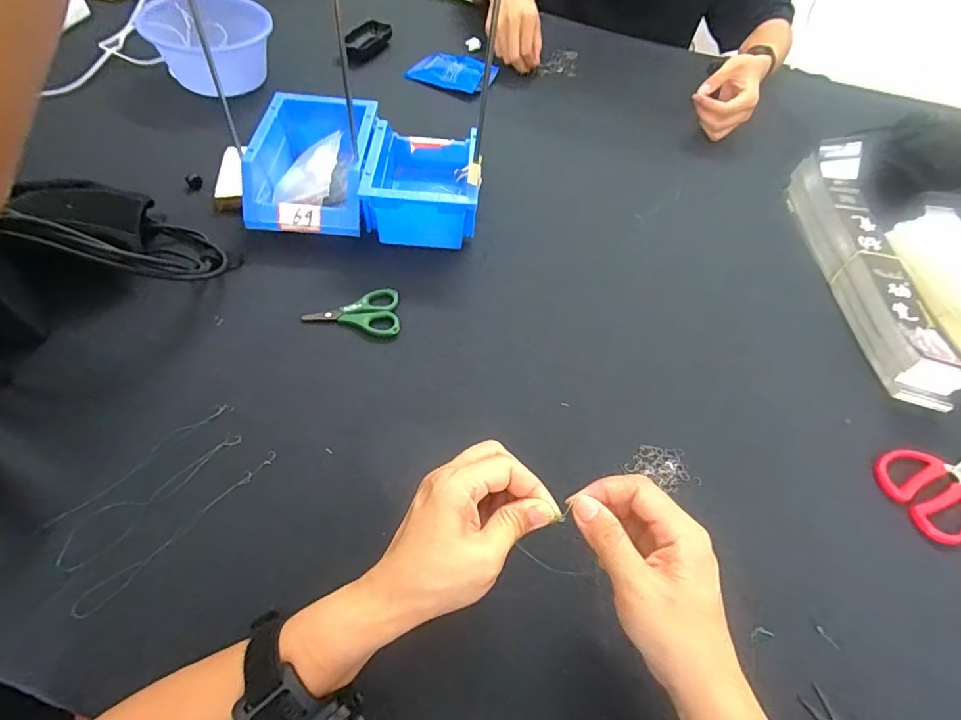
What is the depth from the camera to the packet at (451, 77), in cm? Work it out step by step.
Edges: (412, 65), (493, 83)
True span across the line of sight ≈ 13.7 cm
Span in pixels = √((493 − 412)² + (83 − 65)²) = 83 px
Focal length ≈ 470 px
Distance = focal length × true span ÷ span in pixels = 470 × 13.7 ÷ 83 = 77.6 cm
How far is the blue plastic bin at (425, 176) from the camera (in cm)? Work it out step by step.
Edges: (387, 121), (387, 244)
True span across the line of sight ≈ 14.8 cm
Span in pixels = 244 − 121 = 123 px
Distance = focal length × true span ÷ span in pixels = 470 × 14.8 ÷ 123 = 56.6 cm
